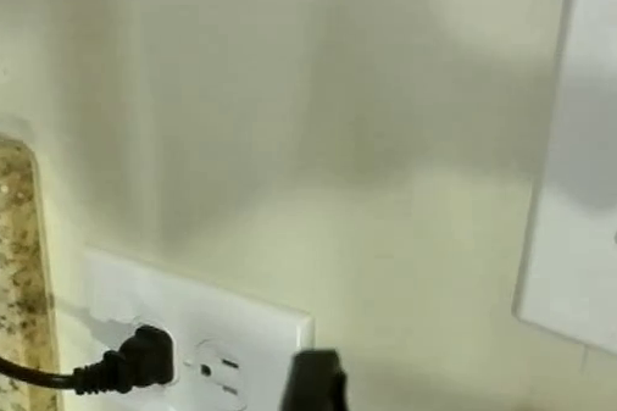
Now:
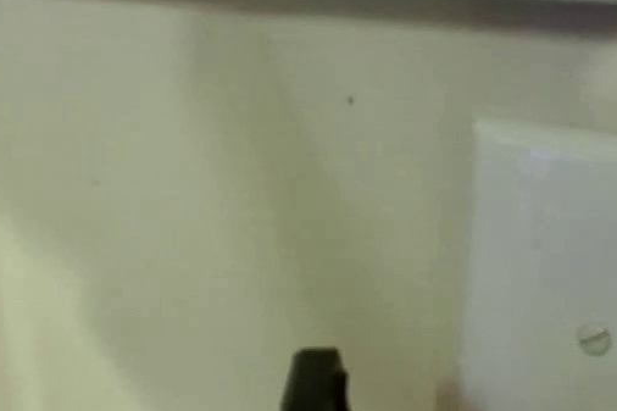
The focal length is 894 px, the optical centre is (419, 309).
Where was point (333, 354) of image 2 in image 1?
on the gripper
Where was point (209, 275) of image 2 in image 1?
[338, 61]
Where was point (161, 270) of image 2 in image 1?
[293, 59]
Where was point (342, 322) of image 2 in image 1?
[453, 93]
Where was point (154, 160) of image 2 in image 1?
out of view
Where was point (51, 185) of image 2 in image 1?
out of view
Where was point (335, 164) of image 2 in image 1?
out of view
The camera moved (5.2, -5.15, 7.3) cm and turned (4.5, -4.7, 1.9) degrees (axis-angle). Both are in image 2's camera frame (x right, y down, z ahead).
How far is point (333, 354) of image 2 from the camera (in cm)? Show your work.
Same point in image 1: it moves with the camera, so can't triangulate
Depth by eye ≈ 15.3 cm
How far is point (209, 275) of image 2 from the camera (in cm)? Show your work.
Same point in image 1: (338, 61)
Lens distortion: small
Corrected for the turn = (338, 61) rotated by (-4.5, 4.7, -1.9) degrees = (406, 138)
Shift in x = 406 - 209 = 197 px
Pixels from centre = 406 - 419 = -13 px
Depth = (focal length · move right - pixels from centre · move ahead) / shift = (894 · 5.2 - (-13) · 7.3) / 197 = (4648.8 - (-94.9)) / 197 = 4743.7 / 197 = 24.1 cm
